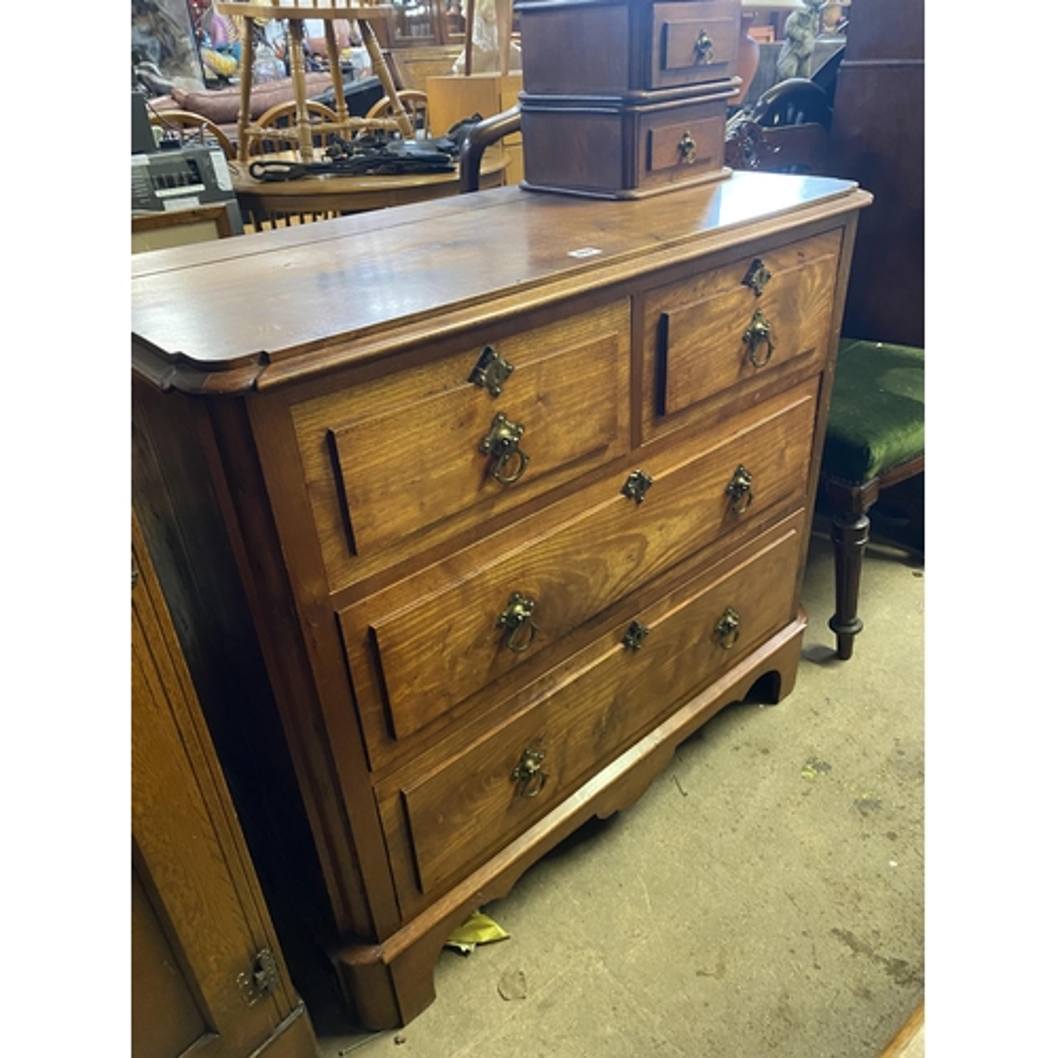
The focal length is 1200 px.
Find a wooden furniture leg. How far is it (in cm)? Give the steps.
Position in the image: (847, 578)
Opposite edges: (845, 659), (849, 519)
Span in pixels = √((849 - 845)² + (659 - 519)²) = 140 px
Real span ≈ 24.9 cm
Depth = focal length × real span / span in pixels = 1200 × 24.9 / 140 = 213.4 cm
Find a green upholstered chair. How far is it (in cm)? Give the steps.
Position in the image: (866, 458)
Opposite edges: (841, 657), (883, 343)
Span in pixels = √((883 - 841)² + (657 - 343)²) = 317 px
Real span ≈ 55.1 cm
Depth = focal length × real span / span in pixels = 1200 × 55.1 / 317 = 208.6 cm
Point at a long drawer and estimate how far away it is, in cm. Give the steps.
Position in the image: (563, 568)
Opposite edges: (356, 690), (813, 420)
Span in pixels = √((813 - 356)² + (690 - 420)²) = 531 px
Real span ≈ 69.7 cm
Depth = focal length × real span / span in pixels = 1200 × 69.7 / 531 = 157.5 cm
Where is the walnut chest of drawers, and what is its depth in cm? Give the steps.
Position in the image: (481, 523)
Opposite edges: (259, 866), (741, 174)
Span in pixels = √((741 - 259)² + (866 - 174)²) = 843 px
Real span ≈ 107.2 cm
Depth = focal length × real span / span in pixels = 1200 × 107.2 / 843 = 152.6 cm
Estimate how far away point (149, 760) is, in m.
1.29
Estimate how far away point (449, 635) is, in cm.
148.4
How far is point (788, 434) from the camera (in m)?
1.85
